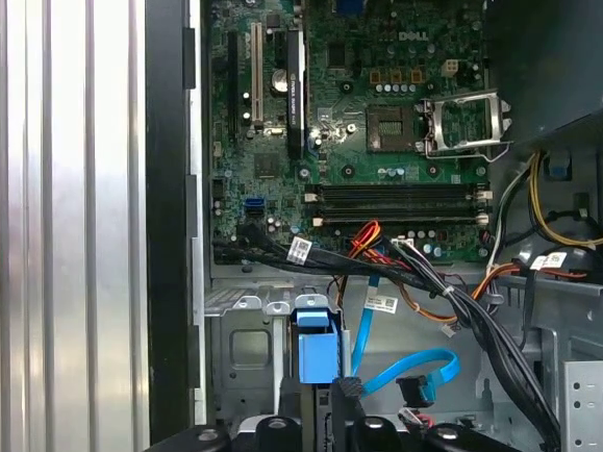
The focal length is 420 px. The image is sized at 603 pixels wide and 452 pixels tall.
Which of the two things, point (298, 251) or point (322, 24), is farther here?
point (322, 24)

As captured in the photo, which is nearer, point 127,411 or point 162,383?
point 162,383

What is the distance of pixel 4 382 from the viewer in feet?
1.199

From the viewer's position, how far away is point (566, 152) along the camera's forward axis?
370mm

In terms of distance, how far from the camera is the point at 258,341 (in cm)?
37.1

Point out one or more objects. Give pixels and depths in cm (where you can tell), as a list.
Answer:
- light blue cable [450, 370]
- motherboard [379, 108]: 37.0 cm

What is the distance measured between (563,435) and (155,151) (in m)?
0.263

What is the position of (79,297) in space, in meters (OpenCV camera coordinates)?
(-0.203, 0.065, 0.370)

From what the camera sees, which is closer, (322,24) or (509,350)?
(509,350)

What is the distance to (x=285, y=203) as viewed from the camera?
1.192 ft

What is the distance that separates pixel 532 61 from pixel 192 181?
10.84 inches

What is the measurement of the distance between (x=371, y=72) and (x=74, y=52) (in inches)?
10.79

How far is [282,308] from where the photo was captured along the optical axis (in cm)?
21.8

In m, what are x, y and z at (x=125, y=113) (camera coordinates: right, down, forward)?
(-0.163, -0.105, 0.381)

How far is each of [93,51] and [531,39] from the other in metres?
0.376

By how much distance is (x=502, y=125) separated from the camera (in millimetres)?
347

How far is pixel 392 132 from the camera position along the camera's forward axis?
370 millimetres

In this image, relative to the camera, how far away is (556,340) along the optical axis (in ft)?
0.912
